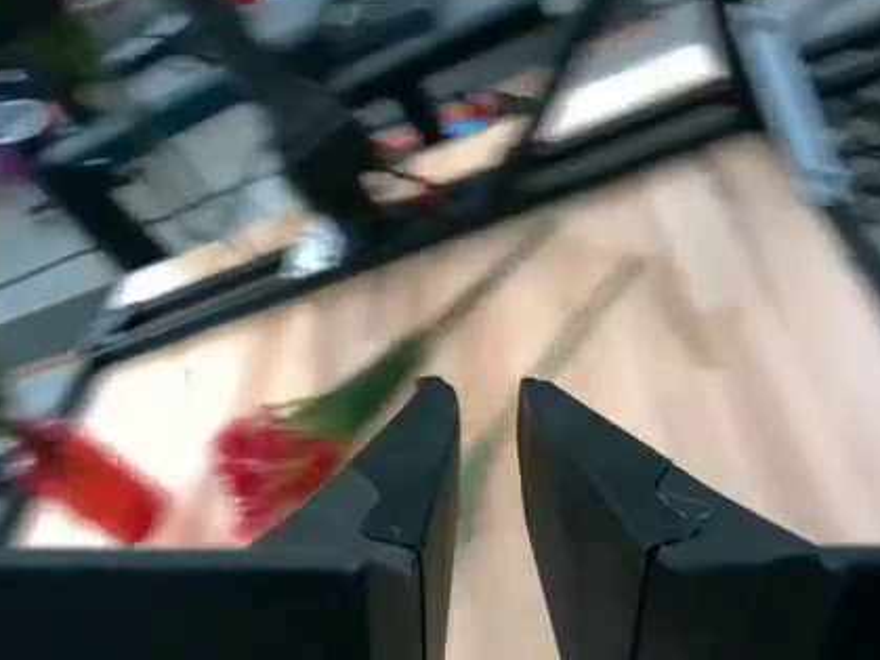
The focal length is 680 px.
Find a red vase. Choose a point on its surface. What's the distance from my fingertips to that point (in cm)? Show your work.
Where the fingertips would meet: pixel (489, 407), depth ~ 11.0 cm
Red vase: pixel (76, 473), depth ~ 50.1 cm
Forward = object depth - fingertip depth = 50.1 - 11.0 = 39.1 cm
Right of the fingertips ~ -26.9 cm
Down from the fingertips ~ 11.8 cm
Straight-line distance = sqrt(forward**2 + right**2 + down**2) = sqrt(39.1**2 + (-26.9)**2 + 11.8**2) = 48.9 cm
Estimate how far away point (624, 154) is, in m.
0.580
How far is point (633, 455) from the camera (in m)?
0.078
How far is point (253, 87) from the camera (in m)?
0.570
